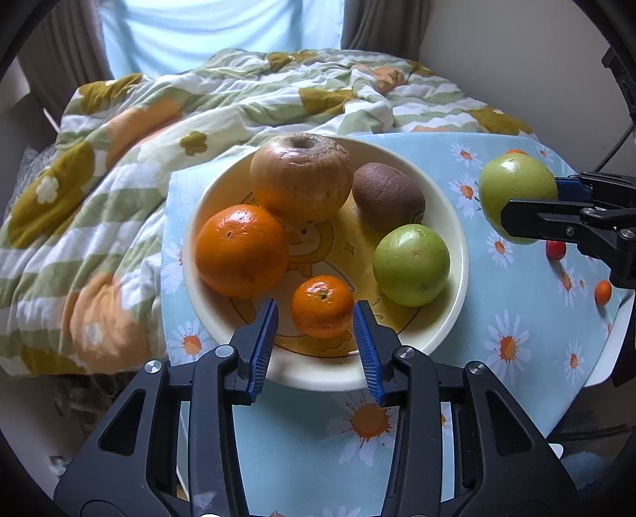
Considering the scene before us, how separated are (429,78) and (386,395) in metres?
1.18

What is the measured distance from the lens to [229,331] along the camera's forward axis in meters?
0.13

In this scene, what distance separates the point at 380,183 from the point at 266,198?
0.08 meters

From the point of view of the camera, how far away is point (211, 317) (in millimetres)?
124

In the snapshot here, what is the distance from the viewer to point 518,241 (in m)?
0.10

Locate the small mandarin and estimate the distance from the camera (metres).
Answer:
(322, 306), 0.110 metres

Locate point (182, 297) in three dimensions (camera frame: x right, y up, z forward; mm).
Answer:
(-100, -40, 161)

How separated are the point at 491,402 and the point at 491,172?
0.11 meters

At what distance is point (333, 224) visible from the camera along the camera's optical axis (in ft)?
0.63

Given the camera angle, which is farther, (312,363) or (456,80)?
(456,80)

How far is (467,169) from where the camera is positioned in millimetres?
252

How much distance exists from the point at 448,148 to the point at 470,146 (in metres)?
0.05

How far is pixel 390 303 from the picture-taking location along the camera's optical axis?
16.0 centimetres

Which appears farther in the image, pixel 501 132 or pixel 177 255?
pixel 501 132

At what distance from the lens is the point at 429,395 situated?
5.5cm

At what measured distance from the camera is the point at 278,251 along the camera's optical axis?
137mm

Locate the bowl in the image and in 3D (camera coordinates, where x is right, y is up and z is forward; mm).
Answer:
(456, 255), at (100, -9, 153)

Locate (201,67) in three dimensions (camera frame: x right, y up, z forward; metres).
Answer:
(-0.501, 0.771, 0.777)

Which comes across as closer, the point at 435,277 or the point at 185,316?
the point at 435,277
